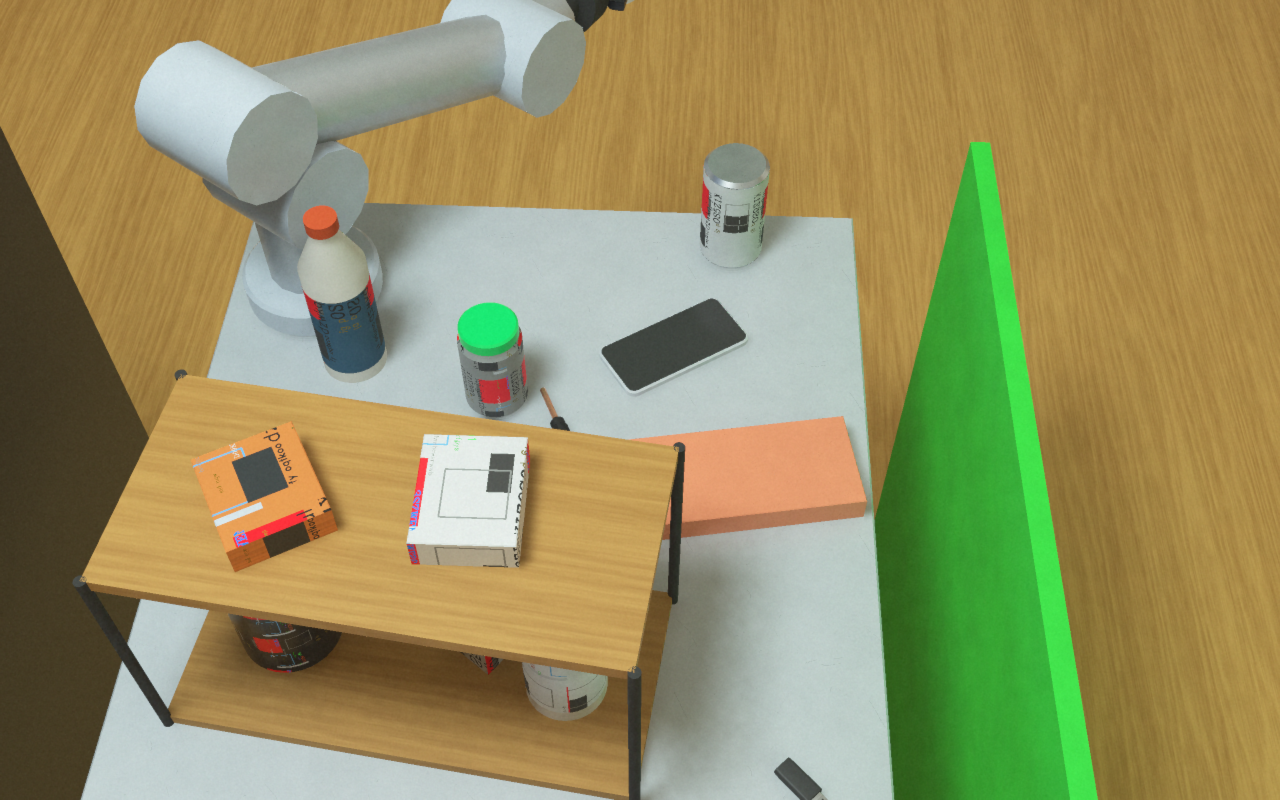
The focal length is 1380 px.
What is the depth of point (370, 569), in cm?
96.6
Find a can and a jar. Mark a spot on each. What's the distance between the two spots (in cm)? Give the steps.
Can: at (733, 205), depth ≈ 137.8 cm
Jar: at (492, 359), depth ≈ 126.2 cm
Gap in the image plane ≈ 27.7 cm
Depth gap = 137.8 − 126.2 = 11.6 cm
Distance = √(gap in the image plane² + depth gap²) = √(27.7² + 11.6²) = 30.0 cm
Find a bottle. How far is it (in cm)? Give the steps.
Pixel: (340, 299)
Edges: (307, 302), (371, 285)
Span in pixels = √((371 − 307)² + (302 − 285)²) = 66 px
Actual span ≈ 6.0 cm
Distance = focal length × actual span / span in pixels = 1380 × 6.0 / 66 = 125.5 cm
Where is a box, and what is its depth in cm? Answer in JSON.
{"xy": [767, 476], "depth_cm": 126.1}
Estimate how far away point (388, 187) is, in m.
2.502
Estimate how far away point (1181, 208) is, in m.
2.473
